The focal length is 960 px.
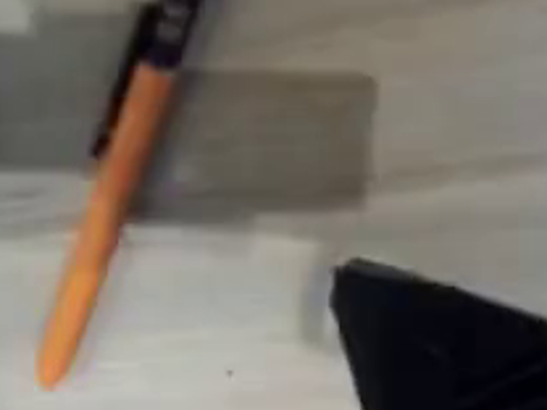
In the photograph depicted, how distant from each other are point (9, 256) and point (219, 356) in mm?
70

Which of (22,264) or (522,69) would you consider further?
(22,264)

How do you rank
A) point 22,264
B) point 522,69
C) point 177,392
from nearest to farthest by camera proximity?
point 522,69 → point 22,264 → point 177,392

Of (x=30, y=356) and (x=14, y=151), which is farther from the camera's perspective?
(x=30, y=356)

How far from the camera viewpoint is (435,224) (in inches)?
10.52

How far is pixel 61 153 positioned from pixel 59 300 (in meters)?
0.046

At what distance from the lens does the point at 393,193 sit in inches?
10.34

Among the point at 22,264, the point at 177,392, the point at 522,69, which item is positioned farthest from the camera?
the point at 177,392

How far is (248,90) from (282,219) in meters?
0.039

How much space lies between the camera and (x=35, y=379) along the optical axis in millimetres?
296

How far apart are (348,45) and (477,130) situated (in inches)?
1.56

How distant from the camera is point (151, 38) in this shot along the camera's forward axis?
0.770 feet

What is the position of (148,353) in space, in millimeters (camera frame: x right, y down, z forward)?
(-38, 45, 289)

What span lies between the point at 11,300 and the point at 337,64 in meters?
0.119

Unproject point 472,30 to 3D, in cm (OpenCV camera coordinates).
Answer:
(4.6, -4.2, 24.1)

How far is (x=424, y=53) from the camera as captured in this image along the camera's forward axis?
0.244 meters

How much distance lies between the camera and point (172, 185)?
26.1cm

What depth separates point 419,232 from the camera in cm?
26.8

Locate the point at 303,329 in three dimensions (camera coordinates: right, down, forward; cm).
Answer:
(0.8, 3.6, 28.4)

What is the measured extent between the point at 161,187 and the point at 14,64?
2.04 inches

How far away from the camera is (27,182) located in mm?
261

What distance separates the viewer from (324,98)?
9.81 inches
